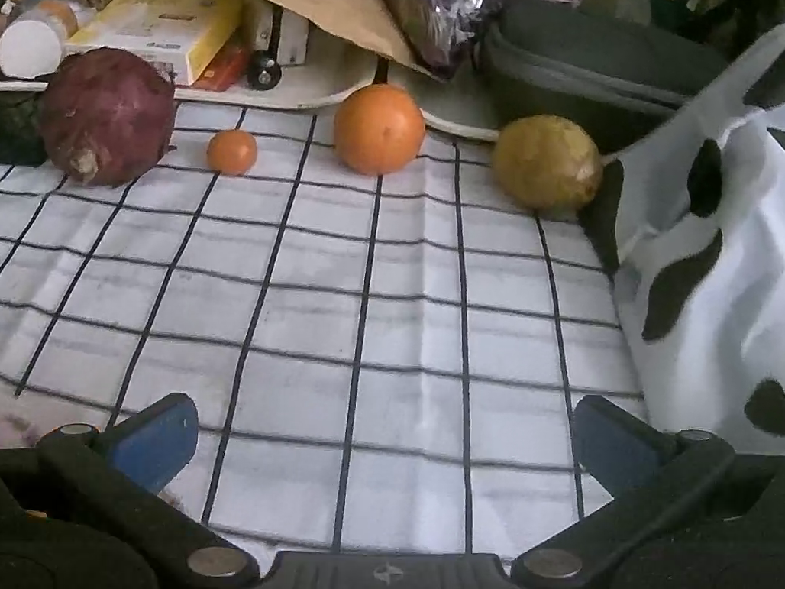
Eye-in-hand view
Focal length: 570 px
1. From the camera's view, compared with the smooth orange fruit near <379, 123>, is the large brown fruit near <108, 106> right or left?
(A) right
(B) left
(B)
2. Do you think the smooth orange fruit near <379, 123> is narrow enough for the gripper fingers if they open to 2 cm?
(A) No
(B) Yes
(A)
